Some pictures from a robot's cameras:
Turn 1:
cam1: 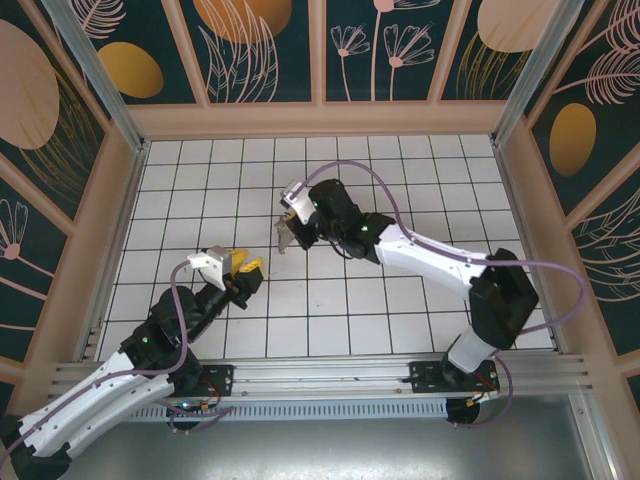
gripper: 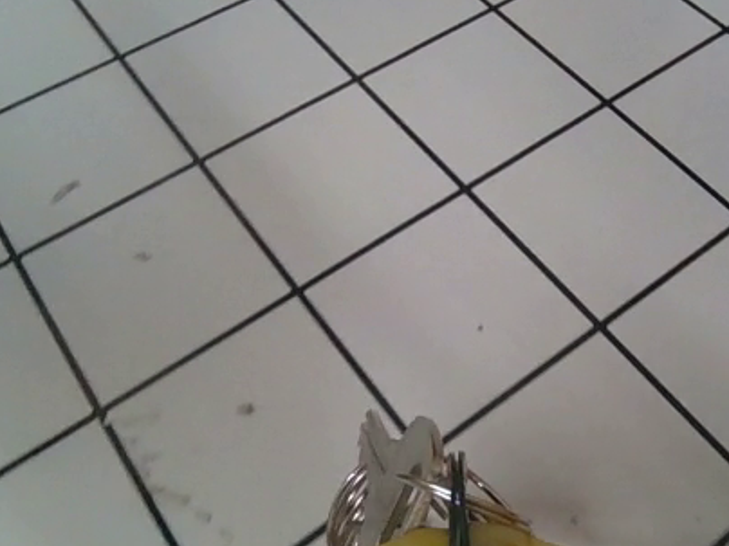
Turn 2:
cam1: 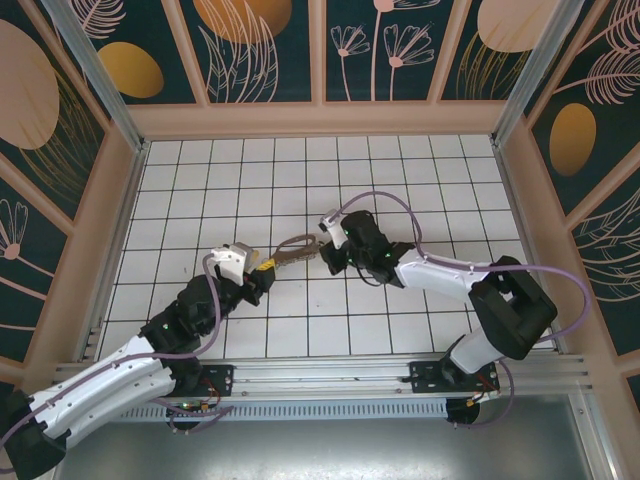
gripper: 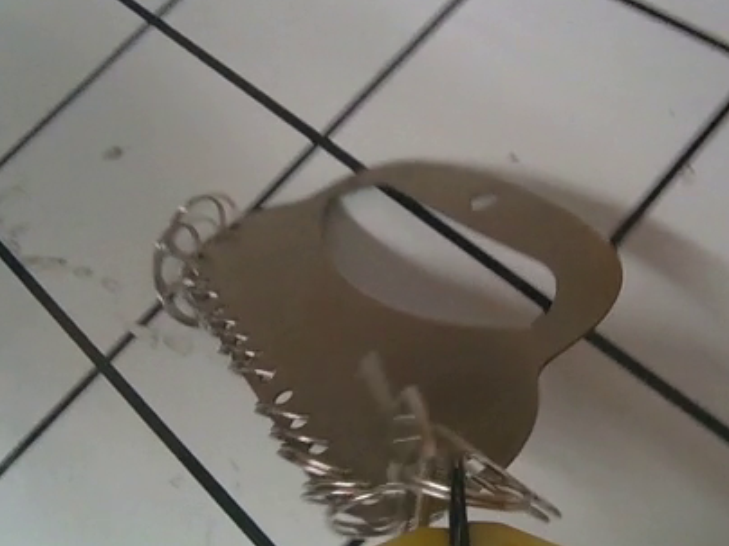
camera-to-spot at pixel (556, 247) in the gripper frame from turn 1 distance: 13.4 inches
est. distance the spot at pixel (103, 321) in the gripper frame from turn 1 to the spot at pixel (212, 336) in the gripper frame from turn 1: 2.0 inches
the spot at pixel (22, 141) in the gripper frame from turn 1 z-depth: 16.1 inches
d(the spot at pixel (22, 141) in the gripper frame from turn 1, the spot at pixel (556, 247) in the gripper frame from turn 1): 11.5 inches
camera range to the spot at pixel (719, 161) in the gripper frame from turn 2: 7.8 inches
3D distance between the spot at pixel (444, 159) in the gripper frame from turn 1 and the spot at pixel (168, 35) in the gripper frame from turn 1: 7.6 inches
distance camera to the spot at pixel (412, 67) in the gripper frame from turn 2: 9.6 inches
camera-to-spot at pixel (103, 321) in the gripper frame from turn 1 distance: 13.5 inches
